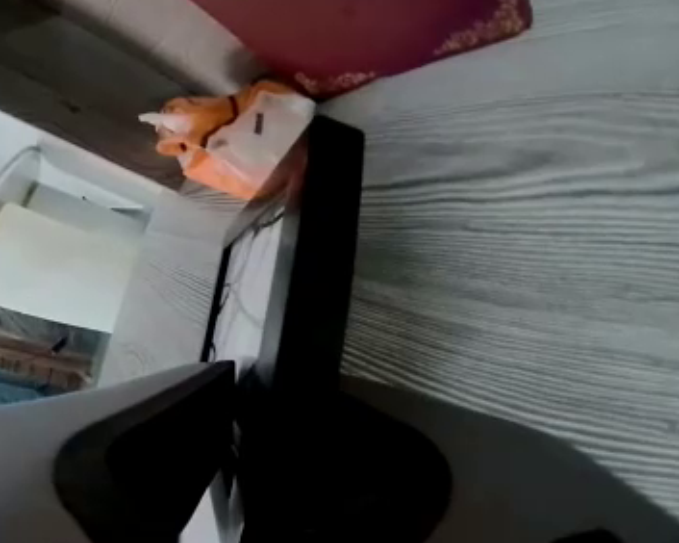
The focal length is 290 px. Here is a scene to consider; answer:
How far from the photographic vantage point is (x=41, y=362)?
1762 mm

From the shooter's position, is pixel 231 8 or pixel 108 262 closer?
pixel 231 8

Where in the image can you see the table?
[614,187]

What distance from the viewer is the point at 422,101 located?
14.6 cm

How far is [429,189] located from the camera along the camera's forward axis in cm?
13.3

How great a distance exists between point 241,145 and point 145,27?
211 mm

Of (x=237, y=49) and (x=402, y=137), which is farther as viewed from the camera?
(x=237, y=49)

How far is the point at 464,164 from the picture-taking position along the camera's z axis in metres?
0.126

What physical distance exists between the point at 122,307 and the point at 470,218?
417 mm

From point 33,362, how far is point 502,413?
10.929 ft

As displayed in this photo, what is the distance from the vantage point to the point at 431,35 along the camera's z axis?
0.128m

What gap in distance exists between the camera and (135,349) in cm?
27.1

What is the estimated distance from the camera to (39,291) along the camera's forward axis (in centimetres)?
52.0

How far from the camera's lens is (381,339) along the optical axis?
13.0 cm

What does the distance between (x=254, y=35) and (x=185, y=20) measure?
0.430 feet

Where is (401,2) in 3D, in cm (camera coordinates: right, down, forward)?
(3.9, -12.9, 11.1)

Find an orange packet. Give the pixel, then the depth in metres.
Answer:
(231,137), 0.159 metres

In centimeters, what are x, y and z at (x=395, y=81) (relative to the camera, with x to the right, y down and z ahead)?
(4.0, -11.4, 16.0)
